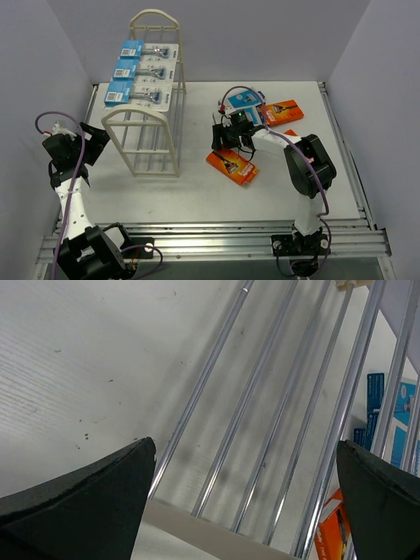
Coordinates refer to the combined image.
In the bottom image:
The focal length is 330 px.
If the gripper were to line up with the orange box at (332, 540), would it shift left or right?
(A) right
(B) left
(A) right
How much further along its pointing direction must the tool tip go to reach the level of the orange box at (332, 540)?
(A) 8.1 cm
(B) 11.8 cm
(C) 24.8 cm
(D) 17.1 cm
(A) 8.1 cm
